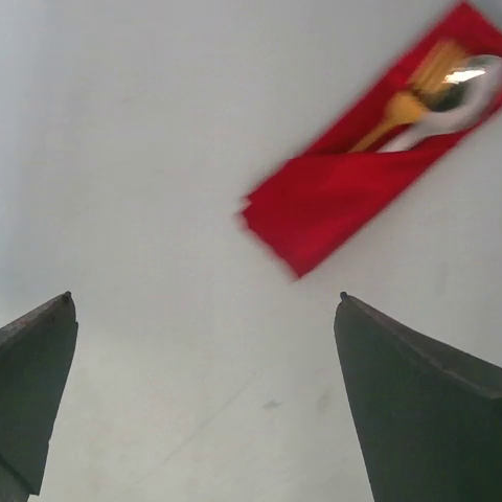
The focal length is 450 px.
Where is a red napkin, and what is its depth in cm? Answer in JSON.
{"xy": [334, 187], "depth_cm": 36.7}
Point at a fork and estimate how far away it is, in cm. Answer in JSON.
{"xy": [410, 101], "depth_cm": 35.3}
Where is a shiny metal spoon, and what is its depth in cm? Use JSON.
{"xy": [478, 78], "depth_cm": 33.6}
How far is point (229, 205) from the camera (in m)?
0.435
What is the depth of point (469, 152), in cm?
35.1
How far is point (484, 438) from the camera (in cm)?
6.9
